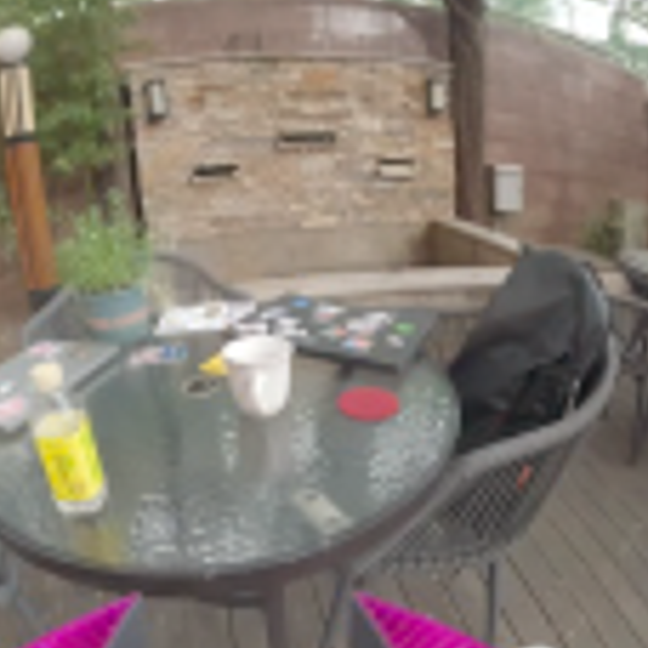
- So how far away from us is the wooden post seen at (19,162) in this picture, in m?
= 2.3
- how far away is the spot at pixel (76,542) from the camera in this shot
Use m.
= 0.4
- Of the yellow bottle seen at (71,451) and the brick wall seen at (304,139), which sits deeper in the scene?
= brick wall
